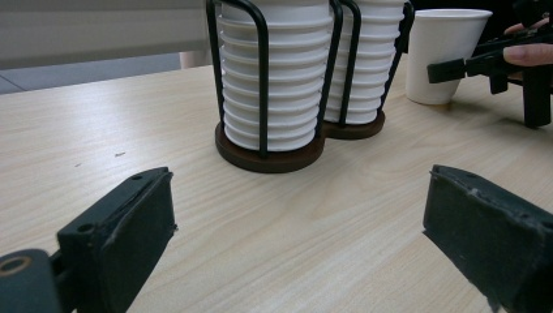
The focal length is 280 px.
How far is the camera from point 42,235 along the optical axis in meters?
0.170

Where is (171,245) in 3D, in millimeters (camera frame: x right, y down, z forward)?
(-64, 54, 171)

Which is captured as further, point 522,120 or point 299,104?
point 522,120

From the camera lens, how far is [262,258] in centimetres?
16.9

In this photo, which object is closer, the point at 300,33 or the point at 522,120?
the point at 300,33

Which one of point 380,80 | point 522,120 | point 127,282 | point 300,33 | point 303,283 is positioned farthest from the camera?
point 522,120

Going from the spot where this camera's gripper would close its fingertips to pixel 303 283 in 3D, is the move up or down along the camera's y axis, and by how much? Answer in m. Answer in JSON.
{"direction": "down", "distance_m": 0.063}

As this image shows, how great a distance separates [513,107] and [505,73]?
130 mm

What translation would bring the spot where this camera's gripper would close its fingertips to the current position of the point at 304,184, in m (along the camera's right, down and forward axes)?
(0.013, 0.015, 0.116)

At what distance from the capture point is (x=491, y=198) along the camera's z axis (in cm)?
6.9

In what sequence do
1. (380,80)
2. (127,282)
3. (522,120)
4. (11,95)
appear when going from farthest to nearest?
(522,120) → (11,95) → (380,80) → (127,282)

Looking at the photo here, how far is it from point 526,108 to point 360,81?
22.6 centimetres

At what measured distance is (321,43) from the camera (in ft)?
0.668

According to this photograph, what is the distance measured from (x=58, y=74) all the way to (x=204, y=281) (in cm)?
201.6

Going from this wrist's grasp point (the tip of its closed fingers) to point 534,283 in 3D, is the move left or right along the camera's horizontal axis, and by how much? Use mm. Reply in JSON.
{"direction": "right", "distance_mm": 44}

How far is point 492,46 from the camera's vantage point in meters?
0.346

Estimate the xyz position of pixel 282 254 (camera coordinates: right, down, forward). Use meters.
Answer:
(0.004, 0.060, 0.172)

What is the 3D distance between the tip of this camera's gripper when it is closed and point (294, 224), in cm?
8.9

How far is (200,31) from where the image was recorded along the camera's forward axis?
1650mm

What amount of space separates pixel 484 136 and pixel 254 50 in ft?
0.940

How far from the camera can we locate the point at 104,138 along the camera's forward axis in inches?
10.48

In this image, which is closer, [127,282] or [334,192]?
[127,282]

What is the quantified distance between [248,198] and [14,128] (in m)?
0.246

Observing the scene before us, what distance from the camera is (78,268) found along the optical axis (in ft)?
0.190

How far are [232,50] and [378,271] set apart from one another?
0.582 feet

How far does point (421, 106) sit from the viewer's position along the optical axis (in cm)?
38.3

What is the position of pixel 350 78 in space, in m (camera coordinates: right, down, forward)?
(0.068, -0.072, 0.261)
